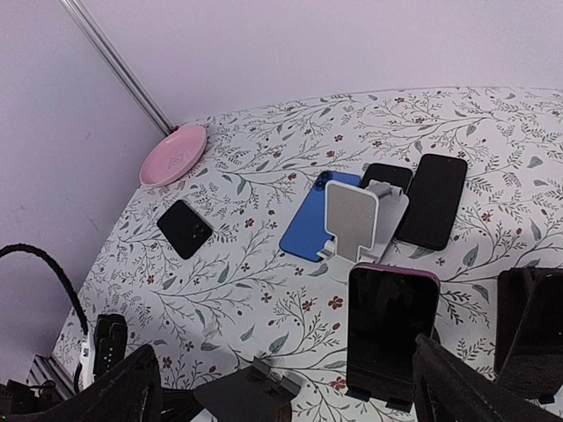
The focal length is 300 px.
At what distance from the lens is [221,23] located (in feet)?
1.733

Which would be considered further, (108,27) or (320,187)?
(108,27)

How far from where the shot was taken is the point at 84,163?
63.4cm

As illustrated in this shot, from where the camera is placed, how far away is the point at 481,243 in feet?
0.987

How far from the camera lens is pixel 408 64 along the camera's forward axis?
0.482 metres

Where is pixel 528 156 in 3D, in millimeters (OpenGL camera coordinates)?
(359, 78, -331)

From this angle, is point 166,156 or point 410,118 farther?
point 166,156

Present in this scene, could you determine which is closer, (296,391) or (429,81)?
(296,391)

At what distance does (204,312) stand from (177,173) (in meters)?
0.322

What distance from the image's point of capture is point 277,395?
27.9 centimetres

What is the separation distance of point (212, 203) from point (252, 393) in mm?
349

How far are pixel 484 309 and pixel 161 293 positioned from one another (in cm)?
46.2

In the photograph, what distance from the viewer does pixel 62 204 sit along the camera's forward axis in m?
0.585

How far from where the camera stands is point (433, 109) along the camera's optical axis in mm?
462

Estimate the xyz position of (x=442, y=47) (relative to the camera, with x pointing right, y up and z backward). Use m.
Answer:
(0.283, 0.287, -0.424)

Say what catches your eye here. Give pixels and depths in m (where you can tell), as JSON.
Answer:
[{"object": "blue phone", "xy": [317, 215]}, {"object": "white stand", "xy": [356, 215], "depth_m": 0.306}, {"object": "small black phone", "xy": [186, 229], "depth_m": 0.517}, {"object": "pink plate", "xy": [174, 156], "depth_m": 0.709}]

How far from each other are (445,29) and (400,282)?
45.3 cm

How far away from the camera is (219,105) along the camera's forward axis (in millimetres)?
731
